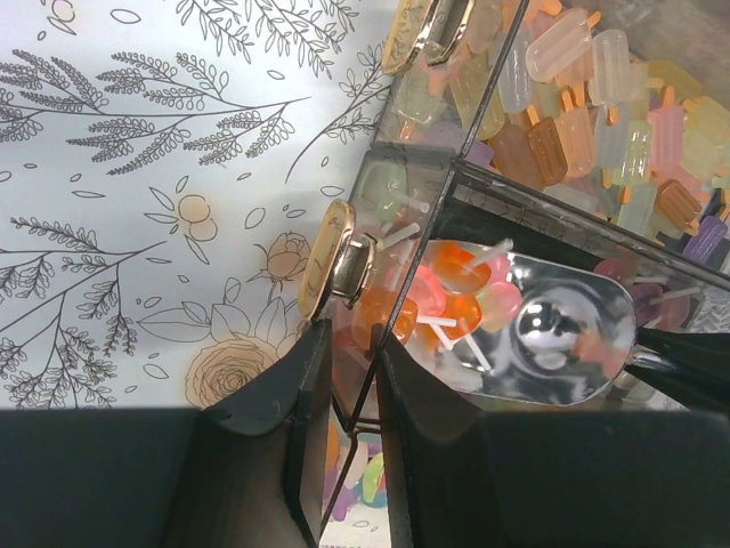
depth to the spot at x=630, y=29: 0.18 meters.
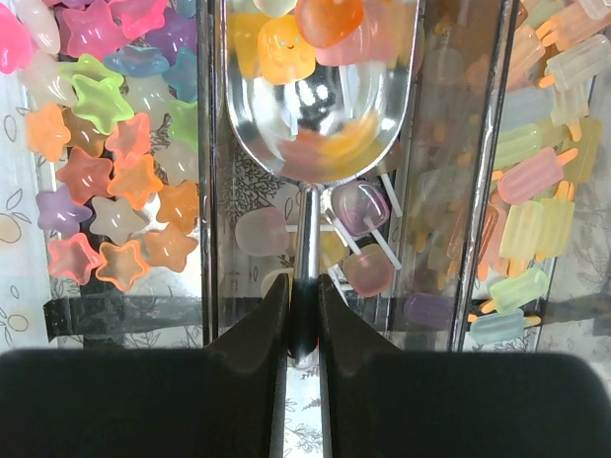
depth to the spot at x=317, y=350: 0.12 meters.
